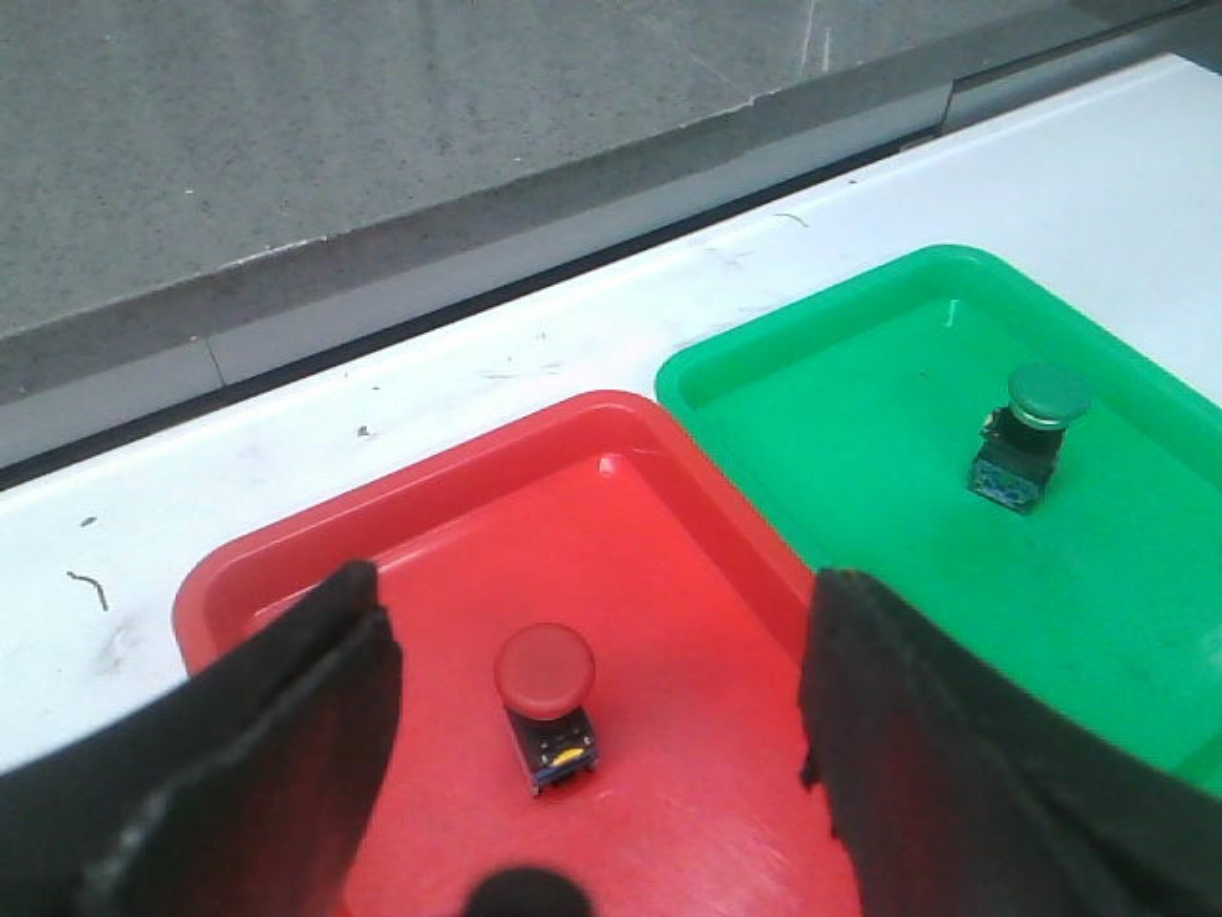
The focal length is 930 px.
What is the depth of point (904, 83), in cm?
69.5
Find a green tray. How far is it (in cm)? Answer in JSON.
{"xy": [842, 405], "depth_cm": 55.7}
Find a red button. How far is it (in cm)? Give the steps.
Location: (545, 663)
Edge pixels: (501, 693), (588, 649)
Span in pixels = sqrt((588 - 501)^2 + (693 - 649)^2) = 97 px
Physical span: about 3.6 cm
Distance = focal length * physical span / span in pixels = 930 * 3.6 / 97 = 34.5 cm
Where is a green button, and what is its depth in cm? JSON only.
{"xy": [1051, 396], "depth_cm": 49.5}
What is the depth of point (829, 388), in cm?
56.8
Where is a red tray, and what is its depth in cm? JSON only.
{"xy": [583, 516], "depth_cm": 49.8}
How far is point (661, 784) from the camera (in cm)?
40.0
